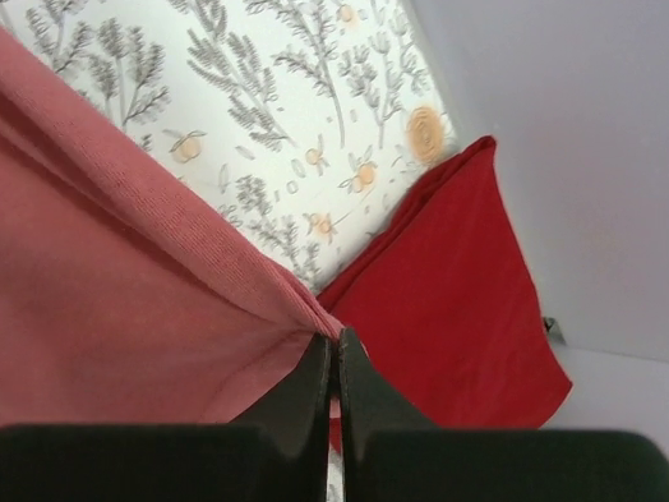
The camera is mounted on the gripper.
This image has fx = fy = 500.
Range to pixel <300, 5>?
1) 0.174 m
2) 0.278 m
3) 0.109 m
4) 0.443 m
2
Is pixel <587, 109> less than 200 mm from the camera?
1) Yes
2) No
2
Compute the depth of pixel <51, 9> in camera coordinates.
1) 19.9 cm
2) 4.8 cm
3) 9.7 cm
1
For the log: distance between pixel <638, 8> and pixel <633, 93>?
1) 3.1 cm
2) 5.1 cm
2
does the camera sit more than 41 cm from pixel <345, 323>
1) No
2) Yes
1
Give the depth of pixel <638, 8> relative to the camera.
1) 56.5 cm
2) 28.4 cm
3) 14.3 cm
2
